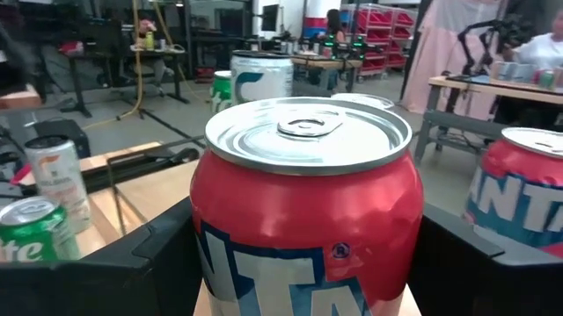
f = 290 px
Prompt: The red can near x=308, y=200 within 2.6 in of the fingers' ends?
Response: yes

